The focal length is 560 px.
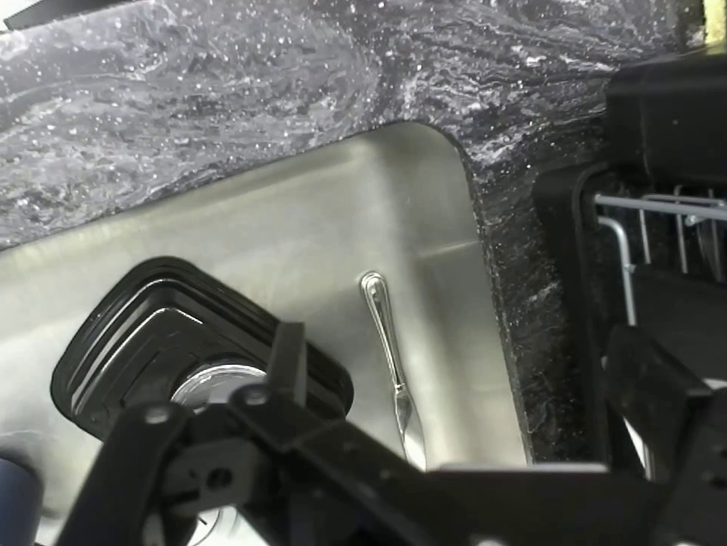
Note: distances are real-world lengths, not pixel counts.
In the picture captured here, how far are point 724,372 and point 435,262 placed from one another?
208mm

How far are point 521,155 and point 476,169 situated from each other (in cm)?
3.0

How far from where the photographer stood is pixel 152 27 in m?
0.253

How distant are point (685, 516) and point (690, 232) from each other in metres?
0.252

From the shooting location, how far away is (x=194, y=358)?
396 millimetres

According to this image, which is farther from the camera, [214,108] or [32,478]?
[32,478]

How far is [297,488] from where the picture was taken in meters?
0.096

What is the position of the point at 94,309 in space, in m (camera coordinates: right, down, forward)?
(-0.196, 0.027, 0.402)

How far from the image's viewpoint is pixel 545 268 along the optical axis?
1.153 ft

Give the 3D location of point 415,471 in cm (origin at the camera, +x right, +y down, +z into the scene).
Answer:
(0.8, 3.1, 8.7)

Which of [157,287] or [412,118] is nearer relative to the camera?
[412,118]

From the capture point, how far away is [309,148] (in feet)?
0.946

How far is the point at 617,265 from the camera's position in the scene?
0.291 metres

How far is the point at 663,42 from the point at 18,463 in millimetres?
534

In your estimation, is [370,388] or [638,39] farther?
[370,388]

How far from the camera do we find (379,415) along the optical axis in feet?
1.679

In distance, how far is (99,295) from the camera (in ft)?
1.337

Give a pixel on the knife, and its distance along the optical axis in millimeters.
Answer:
(388, 338), 493 millimeters
